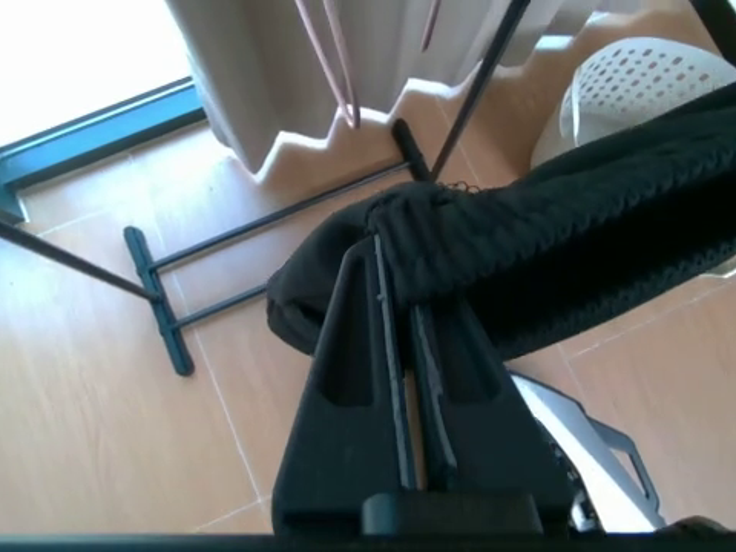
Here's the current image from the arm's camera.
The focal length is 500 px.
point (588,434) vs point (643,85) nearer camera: Point (588,434).
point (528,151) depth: 1406 millimeters.
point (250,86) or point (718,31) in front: Point (250,86).
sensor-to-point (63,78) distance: 1121 millimeters.
